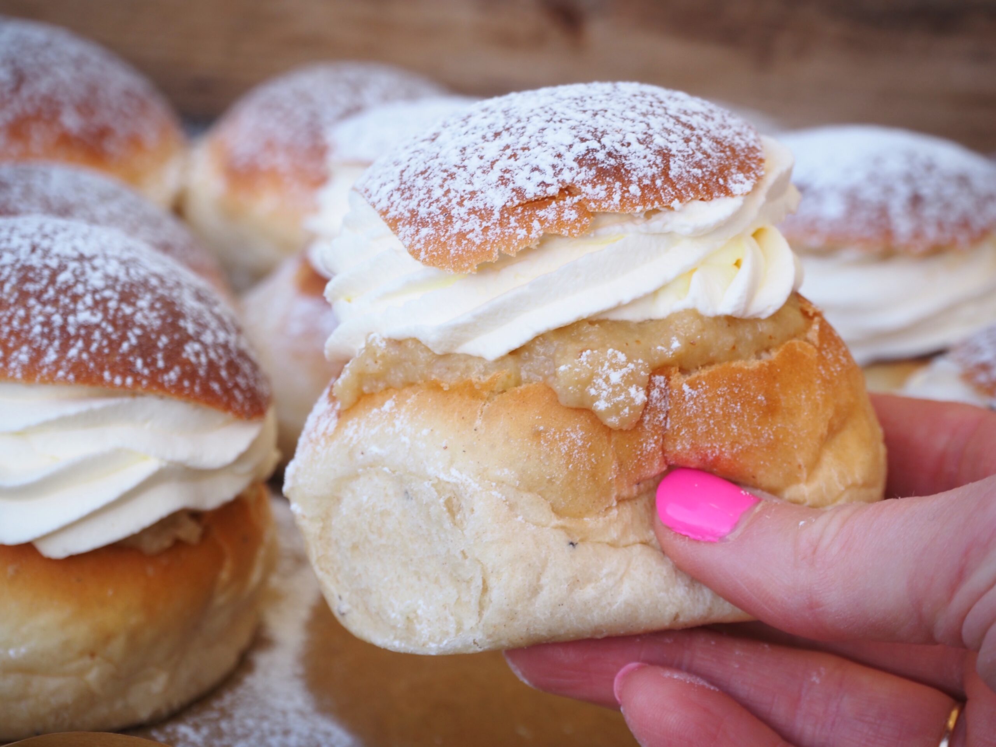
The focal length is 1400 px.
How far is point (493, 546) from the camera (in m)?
0.202
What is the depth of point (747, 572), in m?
0.198
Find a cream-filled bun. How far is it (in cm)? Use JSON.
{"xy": [565, 367], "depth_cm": 20.2}
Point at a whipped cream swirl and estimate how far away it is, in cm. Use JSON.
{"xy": [568, 273], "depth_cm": 20.0}
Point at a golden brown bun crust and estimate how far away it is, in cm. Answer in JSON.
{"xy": [560, 498], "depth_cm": 20.1}
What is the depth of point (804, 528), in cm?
19.5
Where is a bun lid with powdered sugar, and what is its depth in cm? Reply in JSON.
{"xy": [556, 166], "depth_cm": 19.9}
